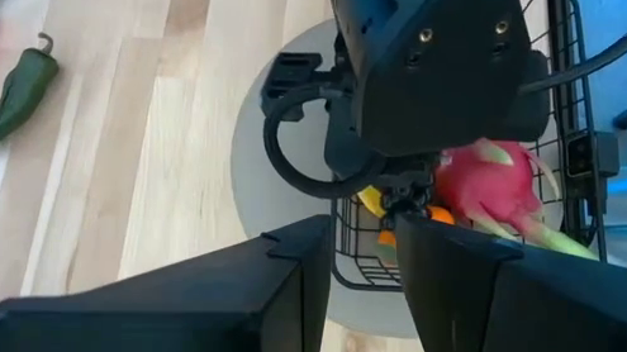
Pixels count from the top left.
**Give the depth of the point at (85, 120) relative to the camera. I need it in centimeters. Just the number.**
46.8

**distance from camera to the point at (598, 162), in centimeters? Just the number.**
41.2

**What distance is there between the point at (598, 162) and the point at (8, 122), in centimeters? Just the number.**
62.2

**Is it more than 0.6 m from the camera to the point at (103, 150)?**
No.

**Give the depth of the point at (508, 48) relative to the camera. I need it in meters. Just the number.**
0.146

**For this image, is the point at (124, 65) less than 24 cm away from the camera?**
No.

